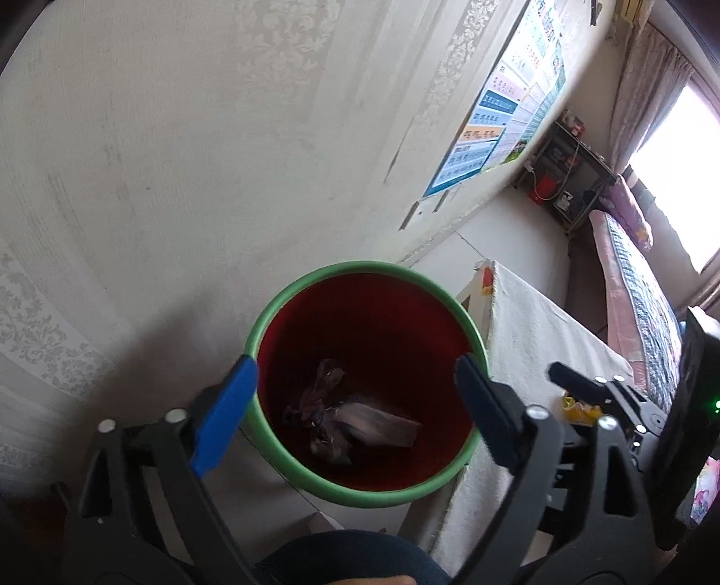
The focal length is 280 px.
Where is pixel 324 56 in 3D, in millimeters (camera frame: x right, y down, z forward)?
(-27, -177, 162)

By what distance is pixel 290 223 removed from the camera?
0.311 meters

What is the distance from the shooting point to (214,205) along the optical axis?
0.674 ft

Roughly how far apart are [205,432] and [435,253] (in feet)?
3.722

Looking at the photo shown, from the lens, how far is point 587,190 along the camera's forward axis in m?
1.715

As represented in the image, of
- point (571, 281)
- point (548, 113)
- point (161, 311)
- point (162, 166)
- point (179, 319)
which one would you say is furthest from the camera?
point (571, 281)

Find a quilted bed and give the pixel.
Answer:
(638, 288)

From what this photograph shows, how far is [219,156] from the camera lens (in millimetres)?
173

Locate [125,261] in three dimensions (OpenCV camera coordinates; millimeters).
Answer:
(-186, -18, 162)

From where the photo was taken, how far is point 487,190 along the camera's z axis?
1.225m

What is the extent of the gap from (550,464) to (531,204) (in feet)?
7.999

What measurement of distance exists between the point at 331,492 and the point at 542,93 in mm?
1228

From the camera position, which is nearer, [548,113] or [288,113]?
[288,113]

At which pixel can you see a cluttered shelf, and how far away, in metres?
(567, 179), 1.780 metres

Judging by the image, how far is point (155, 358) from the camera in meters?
0.271

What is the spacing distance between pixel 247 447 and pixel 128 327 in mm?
472

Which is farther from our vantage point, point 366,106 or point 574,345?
point 574,345

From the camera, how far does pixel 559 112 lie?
142.8 centimetres

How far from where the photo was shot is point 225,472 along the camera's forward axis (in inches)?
18.56
